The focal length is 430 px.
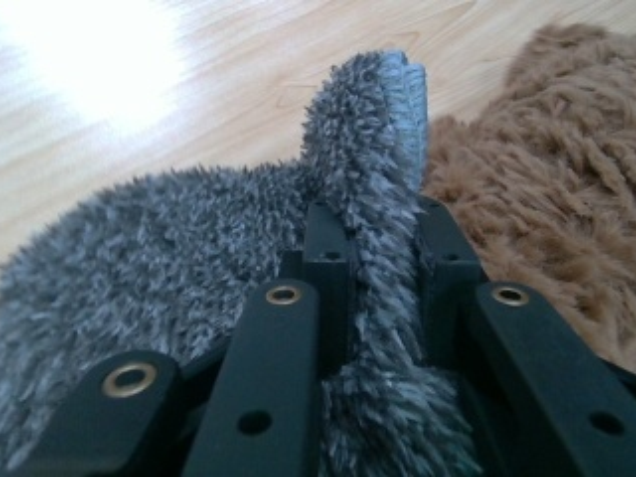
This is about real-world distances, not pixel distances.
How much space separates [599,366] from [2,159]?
275 millimetres

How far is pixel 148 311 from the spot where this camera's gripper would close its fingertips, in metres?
0.065

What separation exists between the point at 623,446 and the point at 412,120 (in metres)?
0.083

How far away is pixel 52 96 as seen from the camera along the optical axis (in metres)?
0.259

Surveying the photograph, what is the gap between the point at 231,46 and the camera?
0.957 ft

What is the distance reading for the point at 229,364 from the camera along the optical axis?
0.203 ft

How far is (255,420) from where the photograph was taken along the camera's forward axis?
0.176 ft

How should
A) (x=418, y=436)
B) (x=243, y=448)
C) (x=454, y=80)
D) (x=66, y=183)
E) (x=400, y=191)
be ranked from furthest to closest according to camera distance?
(x=454, y=80) → (x=66, y=183) → (x=400, y=191) → (x=418, y=436) → (x=243, y=448)

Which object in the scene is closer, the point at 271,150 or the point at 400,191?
the point at 400,191

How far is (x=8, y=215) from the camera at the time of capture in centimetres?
21.8

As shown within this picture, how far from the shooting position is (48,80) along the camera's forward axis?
265mm

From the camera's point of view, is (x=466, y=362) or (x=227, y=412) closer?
(x=227, y=412)

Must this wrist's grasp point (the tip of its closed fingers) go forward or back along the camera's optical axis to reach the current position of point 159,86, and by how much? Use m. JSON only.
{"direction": "forward", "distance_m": 0.161}

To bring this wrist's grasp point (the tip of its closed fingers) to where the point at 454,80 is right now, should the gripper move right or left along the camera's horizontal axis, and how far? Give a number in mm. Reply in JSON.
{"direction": "right", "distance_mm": 82}

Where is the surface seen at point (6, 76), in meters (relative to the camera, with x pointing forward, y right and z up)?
(0.265, -0.182, 0.095)

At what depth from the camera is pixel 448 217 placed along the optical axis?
10.0 cm

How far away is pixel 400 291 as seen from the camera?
88 millimetres

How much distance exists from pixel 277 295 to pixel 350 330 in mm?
17

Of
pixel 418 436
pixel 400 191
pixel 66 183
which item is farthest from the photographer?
pixel 66 183

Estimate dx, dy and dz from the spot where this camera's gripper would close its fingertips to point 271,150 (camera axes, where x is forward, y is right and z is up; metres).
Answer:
(0.141, -0.038, 0.046)

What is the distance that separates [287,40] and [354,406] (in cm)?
27.7

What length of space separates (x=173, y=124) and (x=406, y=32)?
18.1 centimetres

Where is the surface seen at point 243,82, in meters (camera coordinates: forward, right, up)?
(0.275, -0.046, 0.098)

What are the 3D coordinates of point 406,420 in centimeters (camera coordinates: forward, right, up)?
(7.6, 1.6, -3.2)

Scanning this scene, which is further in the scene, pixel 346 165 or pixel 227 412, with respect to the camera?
pixel 346 165

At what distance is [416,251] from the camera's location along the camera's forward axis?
92 millimetres

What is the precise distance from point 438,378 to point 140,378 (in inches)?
2.04
